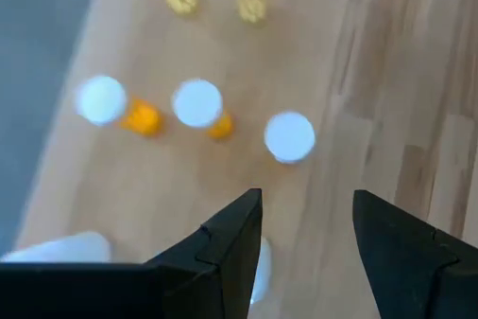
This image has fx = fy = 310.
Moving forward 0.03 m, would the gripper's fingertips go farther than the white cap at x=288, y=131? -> No
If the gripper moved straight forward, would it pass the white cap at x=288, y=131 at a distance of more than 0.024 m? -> No
